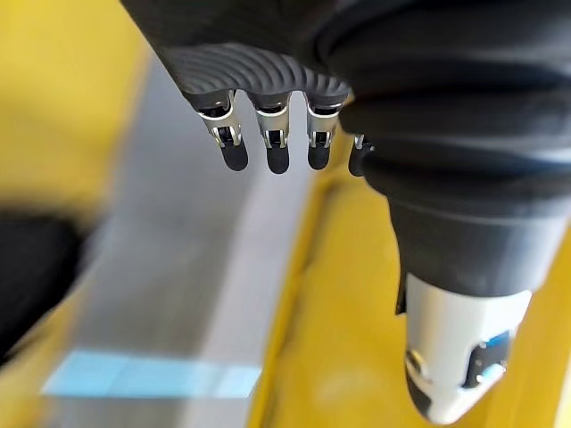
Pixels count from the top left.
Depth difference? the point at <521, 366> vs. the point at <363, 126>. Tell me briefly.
The point at <521, 366> sits 10.3 centimeters further back.
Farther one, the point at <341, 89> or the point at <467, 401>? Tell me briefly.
The point at <341, 89>.
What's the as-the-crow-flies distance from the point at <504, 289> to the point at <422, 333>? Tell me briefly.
Roughly 2.2 centimeters in a straight line.
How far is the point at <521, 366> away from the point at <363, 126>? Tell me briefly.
Approximately 18.8 centimeters.
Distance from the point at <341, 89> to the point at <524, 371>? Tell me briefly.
About 18.9 centimeters.
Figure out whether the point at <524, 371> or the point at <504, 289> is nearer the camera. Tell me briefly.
That's the point at <504, 289>.
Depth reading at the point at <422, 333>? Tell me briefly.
The point at <422, 333> sits about 7.0 centimeters away.
